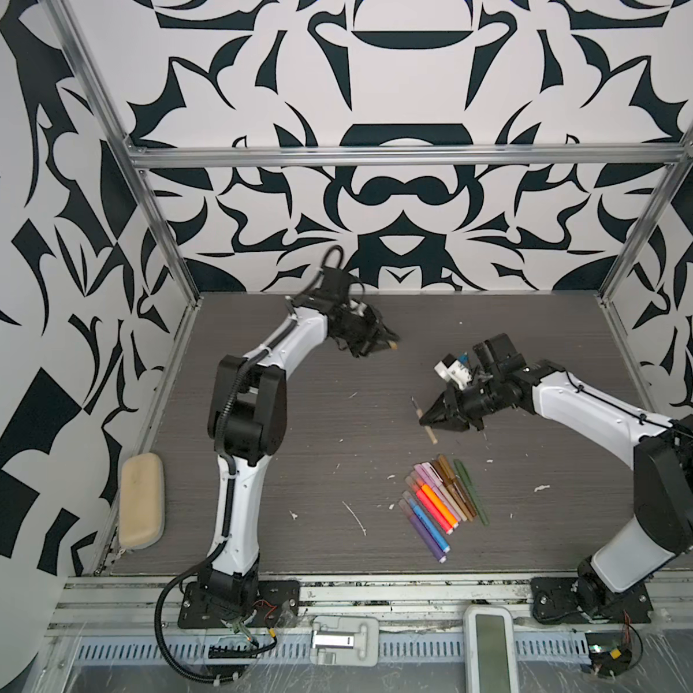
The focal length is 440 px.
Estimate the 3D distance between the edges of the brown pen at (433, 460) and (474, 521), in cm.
13.8
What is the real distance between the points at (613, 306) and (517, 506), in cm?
71.0
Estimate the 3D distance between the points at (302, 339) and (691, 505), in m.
0.532
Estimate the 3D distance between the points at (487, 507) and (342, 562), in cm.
29.5
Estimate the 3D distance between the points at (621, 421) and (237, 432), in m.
0.487
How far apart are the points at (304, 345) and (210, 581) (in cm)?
37.9
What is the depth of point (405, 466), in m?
0.911
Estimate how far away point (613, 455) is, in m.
0.541
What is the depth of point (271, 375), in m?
0.581
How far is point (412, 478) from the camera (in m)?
0.889
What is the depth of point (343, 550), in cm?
81.6
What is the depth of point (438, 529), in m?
0.830
